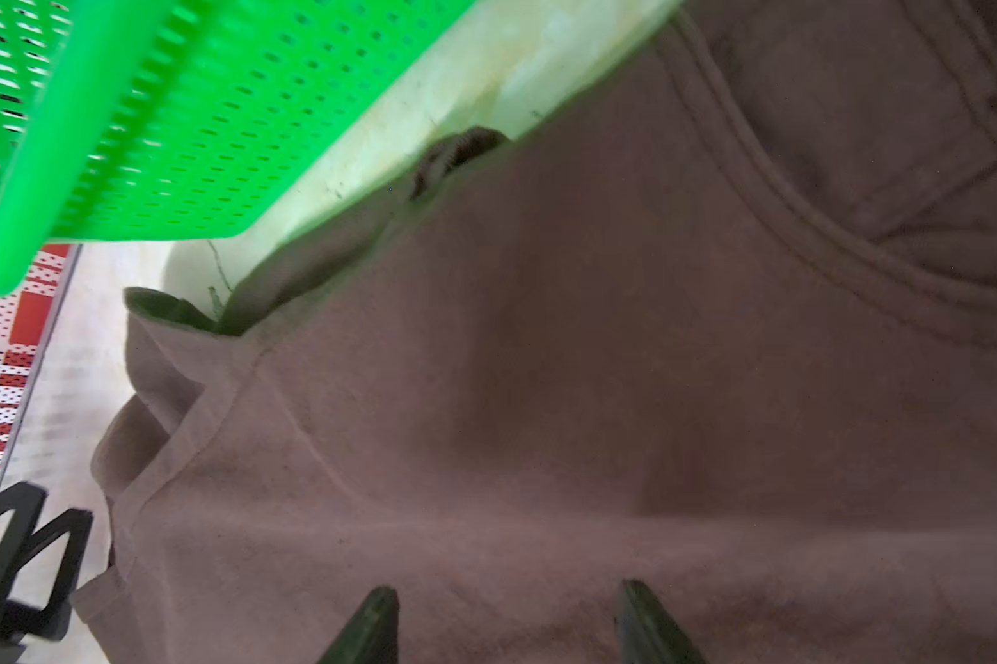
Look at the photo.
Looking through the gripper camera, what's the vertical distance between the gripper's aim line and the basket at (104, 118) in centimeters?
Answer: up 9.5 centimeters
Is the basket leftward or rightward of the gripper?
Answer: left
